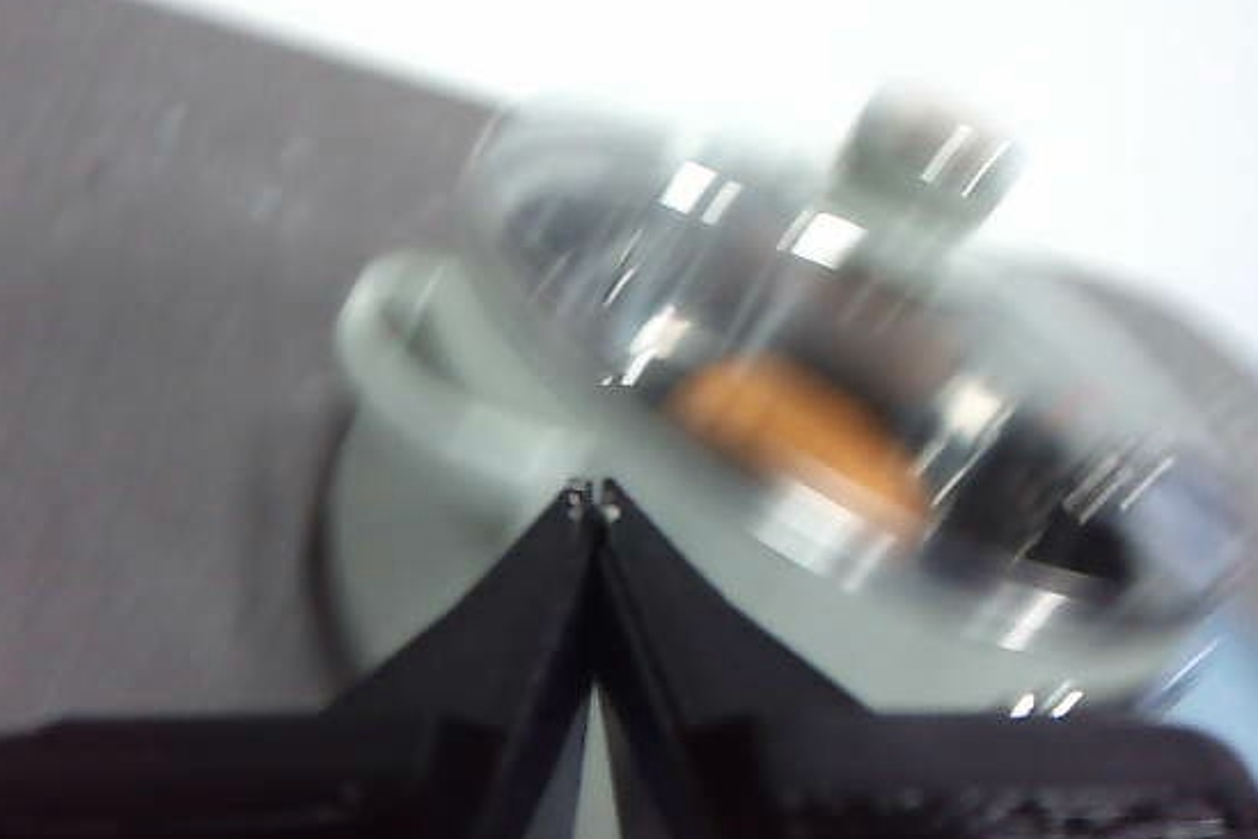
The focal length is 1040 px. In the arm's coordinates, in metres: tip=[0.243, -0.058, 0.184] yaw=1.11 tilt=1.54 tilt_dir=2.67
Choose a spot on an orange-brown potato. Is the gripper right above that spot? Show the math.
Orange-brown potato: pixel (791, 434)
Where the gripper would land: below the image
Error right in the image ≈ 0.098 m
Error up in the image ≈ 0.189 m
Image right, in the arm's axes = (cos(yaw), sin(yaw)) = (cos(1.11), sin(1.11)) = (0.445, 0.896)
Image up, in the arm's axes = (-sin(yaw), cos(yaw)) = (-0.896, 0.445)
Move = error right × image right + error up × image up = 0.098 × (0.445, 0.896) + 0.189 × (-0.896, 0.445) = (-0.126, 0.172) m
Target = tip + move = (0.243, -0.058) + (-0.126, 0.172) = (0.117, 0.114) m
Length of the move = √((-0.126)² + 0.172²) = 0.213 m
Lined up (within 0.02 m)? 0.213 ≥ 0.02, so no
